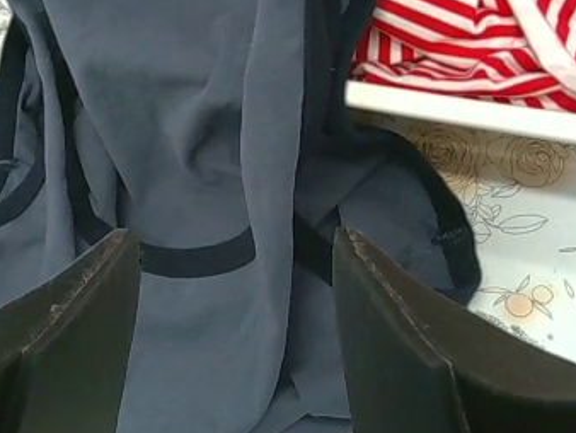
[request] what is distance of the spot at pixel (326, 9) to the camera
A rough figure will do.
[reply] 25cm
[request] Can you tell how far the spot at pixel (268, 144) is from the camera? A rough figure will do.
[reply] 25cm
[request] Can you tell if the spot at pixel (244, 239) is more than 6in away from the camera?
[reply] Yes
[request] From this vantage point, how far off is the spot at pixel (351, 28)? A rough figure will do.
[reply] 26cm
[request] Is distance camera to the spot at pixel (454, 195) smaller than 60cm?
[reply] Yes
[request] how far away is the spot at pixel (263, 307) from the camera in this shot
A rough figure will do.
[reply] 29cm
